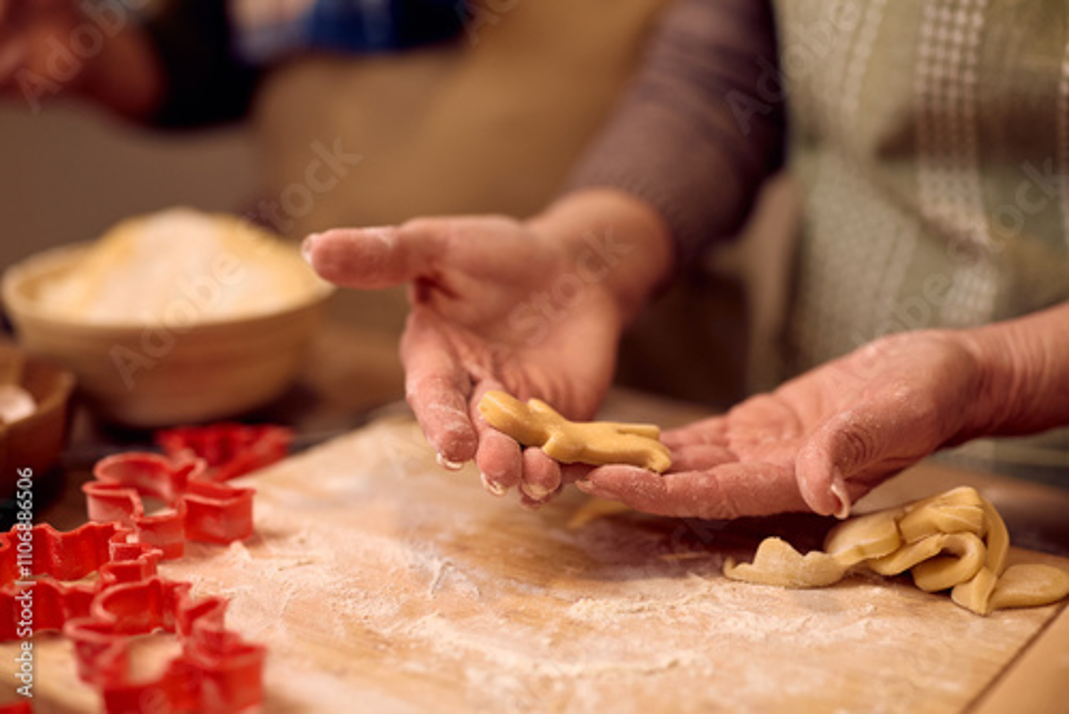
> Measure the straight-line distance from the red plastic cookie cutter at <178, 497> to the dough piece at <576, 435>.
approximately 16.5 cm
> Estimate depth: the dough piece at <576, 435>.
approximately 61.6 cm
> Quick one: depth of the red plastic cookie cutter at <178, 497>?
approximately 65.3 cm
